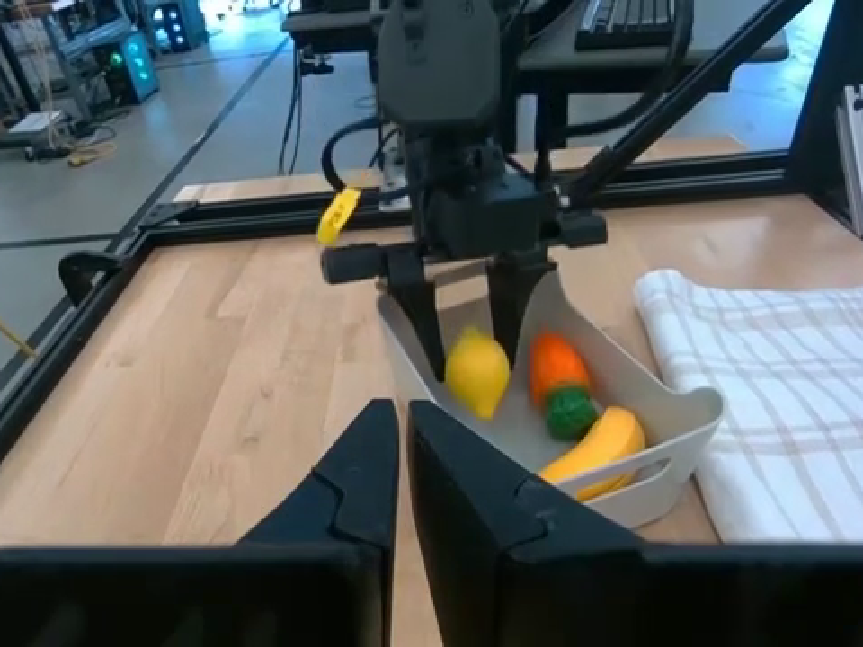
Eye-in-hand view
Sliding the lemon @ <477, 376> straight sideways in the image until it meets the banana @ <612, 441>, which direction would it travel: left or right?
right
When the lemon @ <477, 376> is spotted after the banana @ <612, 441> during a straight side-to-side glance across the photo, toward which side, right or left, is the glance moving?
left
